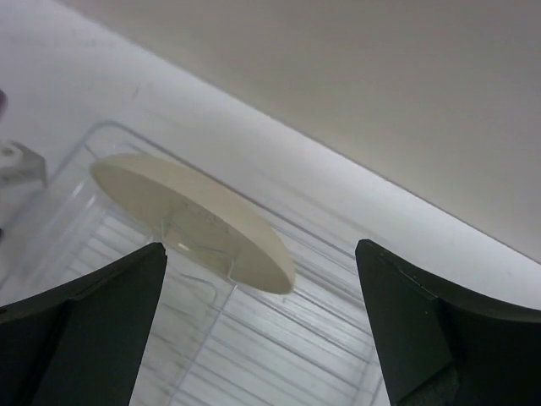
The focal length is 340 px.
Along the camera's viewing axis, pixel 321,178 is 43.2 cm out.
Between pixel 35,348 and pixel 186,110, the one more in the foreground is pixel 35,348.
Measured from the camera, pixel 273,118 is 44.3 cm away.
Pixel 480,51 has a depth from the camera of 24.2 cm.
Pixel 83,90 sits 41.3 cm from the camera.
In the real scene, pixel 487,385 and pixel 186,110 are separated by 42.5 cm, point to point.
Pixel 487,385 has a depth from the camera of 6.2 cm.
